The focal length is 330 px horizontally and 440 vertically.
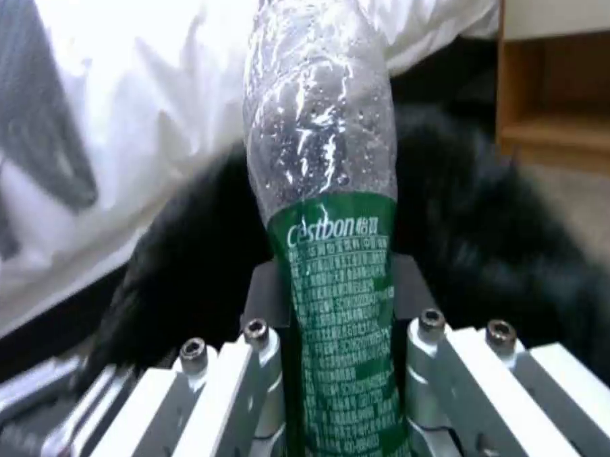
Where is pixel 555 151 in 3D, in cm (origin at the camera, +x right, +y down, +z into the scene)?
(69.8, -16.2, 91.3)

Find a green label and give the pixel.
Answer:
(337, 305)

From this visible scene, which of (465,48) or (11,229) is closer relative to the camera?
(11,229)

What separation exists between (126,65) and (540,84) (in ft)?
4.151

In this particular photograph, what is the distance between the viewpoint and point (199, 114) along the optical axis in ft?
1.524

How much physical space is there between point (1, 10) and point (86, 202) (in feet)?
0.556

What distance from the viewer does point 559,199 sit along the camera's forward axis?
0.812 metres

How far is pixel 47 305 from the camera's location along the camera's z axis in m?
0.450

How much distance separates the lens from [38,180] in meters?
0.370

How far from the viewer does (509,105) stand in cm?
100.2

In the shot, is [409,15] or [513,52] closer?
[409,15]

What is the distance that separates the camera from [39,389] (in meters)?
0.146

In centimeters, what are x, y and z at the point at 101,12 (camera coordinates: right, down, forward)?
(-24.4, -19.5, 39.2)

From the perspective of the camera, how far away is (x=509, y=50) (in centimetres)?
93.8

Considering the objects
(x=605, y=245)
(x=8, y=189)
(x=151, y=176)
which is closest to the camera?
(x=8, y=189)

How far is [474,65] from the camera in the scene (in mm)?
1003

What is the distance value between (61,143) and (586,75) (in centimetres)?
137.7

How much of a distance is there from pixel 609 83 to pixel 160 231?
1.344 meters
